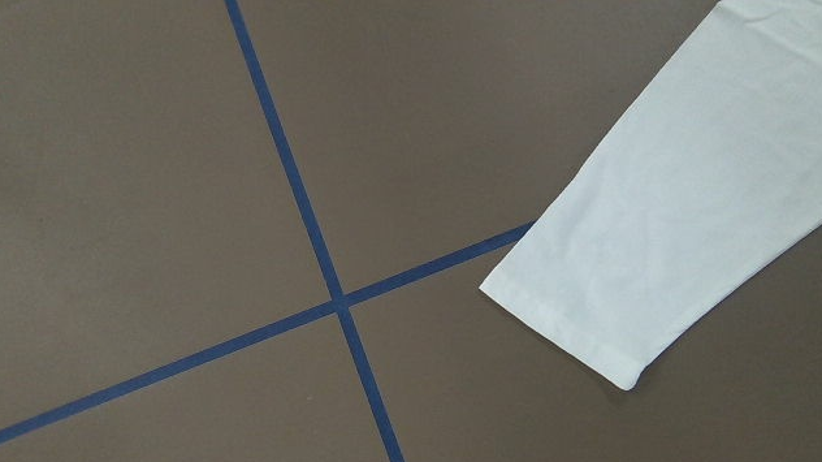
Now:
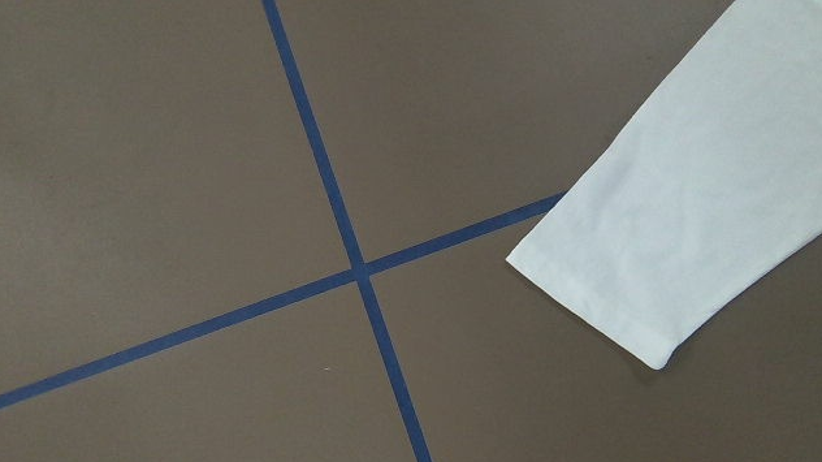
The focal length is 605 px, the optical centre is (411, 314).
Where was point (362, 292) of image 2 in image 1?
[342, 323]
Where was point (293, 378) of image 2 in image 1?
[277, 407]
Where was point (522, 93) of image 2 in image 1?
[490, 127]
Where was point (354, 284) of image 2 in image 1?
[334, 315]
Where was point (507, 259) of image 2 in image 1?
[480, 288]
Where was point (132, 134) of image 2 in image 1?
[119, 177]
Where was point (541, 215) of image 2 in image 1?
[512, 244]
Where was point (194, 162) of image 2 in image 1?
[179, 201]
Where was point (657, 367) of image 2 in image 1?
[626, 388]
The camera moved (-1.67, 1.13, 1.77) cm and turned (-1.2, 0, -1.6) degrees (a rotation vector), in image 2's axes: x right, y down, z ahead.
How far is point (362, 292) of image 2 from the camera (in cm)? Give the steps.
Same point in image 1: (342, 323)
Lens distortion: small
Without the rotation = (342, 323) rotated by (1.2, 0, 1.6) degrees = (342, 308)
Disparity in x = 342 − 362 = -20 px
Pixels from centre = 342 − 411 = -69 px
Depth = (focal length × move right − pixels from centre × move ahead) ÷ disparity = (605 × (-1.67) − (-69) × 1.77) ÷ (-20) = (-1010.35 − (-122.13)) ÷ (-20) = -888.22 ÷ (-20) = 44.4 cm
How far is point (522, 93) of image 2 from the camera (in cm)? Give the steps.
Same point in image 1: (490, 127)
Lens distortion: small
Without the rotation = (490, 127) rotated by (1.2, 0, 1.6) degrees = (496, 115)
Disparity in x = 496 − 522 = -26 px
Pixels from centre = 496 − 411 = 85 px
Depth = (focal length × move right − pixels from centre × move ahead) ÷ disparity = (605 × (-1.67) − 85 × 1.77) ÷ (-26) = (-1010.35 − 150.45) ÷ (-26) = -1160.8 ÷ (-26) = 44.6 cm
